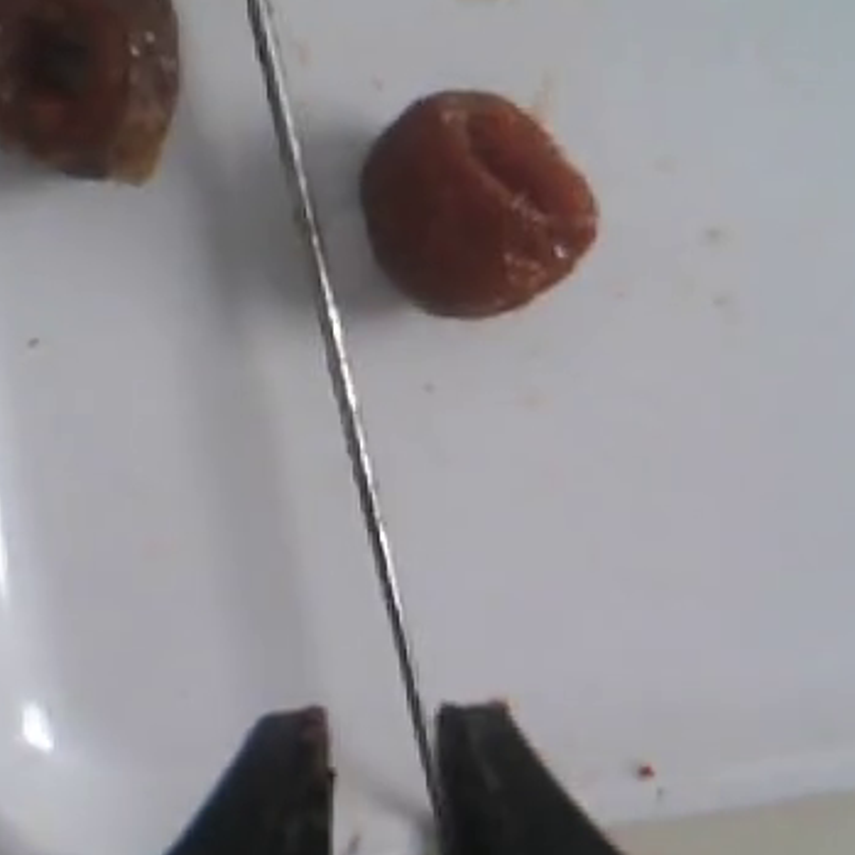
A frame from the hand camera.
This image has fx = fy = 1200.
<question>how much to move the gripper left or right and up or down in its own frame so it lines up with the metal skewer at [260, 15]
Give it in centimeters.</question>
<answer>Shift 1.5 cm left and 7.3 cm up.</answer>
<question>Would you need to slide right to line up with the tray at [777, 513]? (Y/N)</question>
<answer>Y</answer>
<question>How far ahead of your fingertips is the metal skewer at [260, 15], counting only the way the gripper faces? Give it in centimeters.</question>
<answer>6.8 cm forward.</answer>
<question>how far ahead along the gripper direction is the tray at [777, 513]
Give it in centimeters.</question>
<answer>Estimated 6.3 cm.</answer>
